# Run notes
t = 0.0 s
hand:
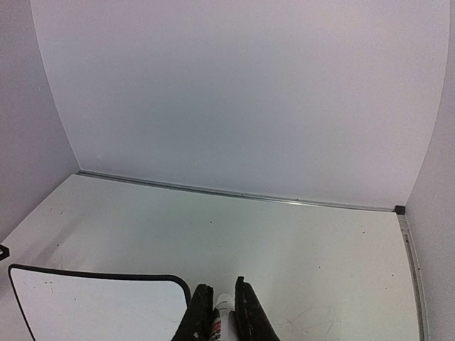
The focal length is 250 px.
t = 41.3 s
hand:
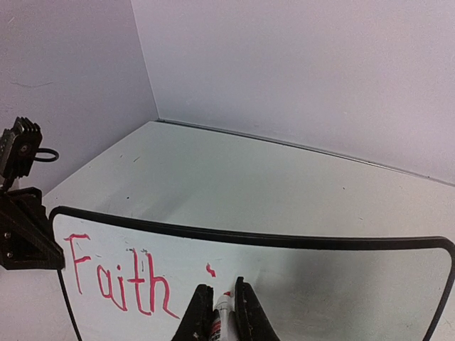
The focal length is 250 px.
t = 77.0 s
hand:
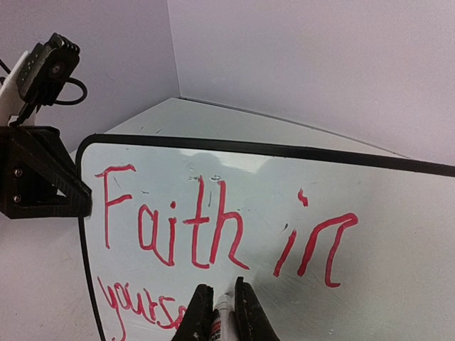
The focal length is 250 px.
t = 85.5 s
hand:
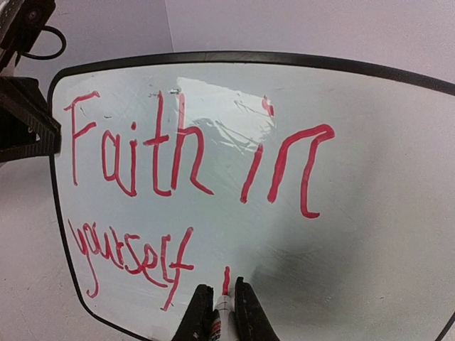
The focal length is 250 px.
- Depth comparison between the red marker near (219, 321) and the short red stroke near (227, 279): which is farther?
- the short red stroke
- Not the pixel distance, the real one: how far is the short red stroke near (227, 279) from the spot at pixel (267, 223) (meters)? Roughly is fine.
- 0.04 m
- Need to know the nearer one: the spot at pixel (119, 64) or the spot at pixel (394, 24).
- the spot at pixel (119, 64)
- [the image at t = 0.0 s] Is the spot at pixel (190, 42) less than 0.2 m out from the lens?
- no
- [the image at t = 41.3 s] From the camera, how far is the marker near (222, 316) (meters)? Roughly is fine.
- 0.08 m
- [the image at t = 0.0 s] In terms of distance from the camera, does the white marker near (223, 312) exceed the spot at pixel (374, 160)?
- no
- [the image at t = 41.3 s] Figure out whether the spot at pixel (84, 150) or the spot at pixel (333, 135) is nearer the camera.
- the spot at pixel (333, 135)
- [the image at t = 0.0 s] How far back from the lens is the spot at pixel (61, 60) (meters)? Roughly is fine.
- 0.63 m
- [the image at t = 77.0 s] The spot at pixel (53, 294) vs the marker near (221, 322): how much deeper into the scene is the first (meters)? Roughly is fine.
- 0.17 m
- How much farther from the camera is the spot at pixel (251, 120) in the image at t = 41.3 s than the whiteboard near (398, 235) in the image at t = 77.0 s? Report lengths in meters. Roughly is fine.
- 0.52 m
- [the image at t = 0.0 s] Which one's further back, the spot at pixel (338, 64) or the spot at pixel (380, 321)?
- the spot at pixel (338, 64)
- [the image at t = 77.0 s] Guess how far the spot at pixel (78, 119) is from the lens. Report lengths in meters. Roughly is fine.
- 0.56 m
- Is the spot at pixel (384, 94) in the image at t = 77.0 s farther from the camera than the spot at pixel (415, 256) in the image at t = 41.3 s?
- yes
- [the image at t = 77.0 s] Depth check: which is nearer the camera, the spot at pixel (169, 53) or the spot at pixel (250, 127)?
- the spot at pixel (250, 127)
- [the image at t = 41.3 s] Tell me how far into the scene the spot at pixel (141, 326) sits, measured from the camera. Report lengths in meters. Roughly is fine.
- 0.15 m
